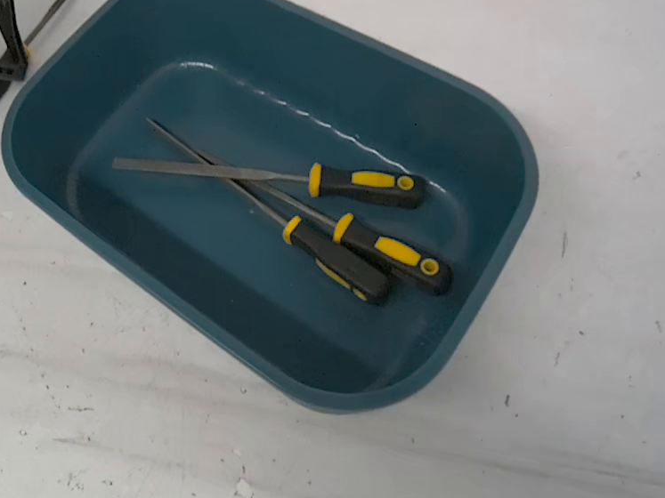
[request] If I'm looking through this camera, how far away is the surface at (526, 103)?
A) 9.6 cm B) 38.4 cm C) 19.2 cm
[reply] B)
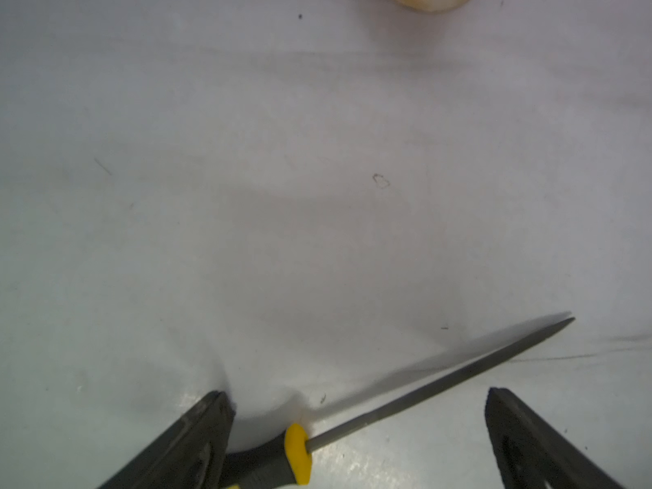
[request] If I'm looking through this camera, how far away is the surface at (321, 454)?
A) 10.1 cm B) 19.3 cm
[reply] A)
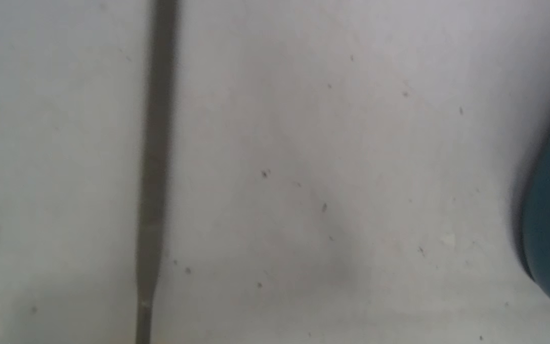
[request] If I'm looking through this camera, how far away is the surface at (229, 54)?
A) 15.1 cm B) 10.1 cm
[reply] B)
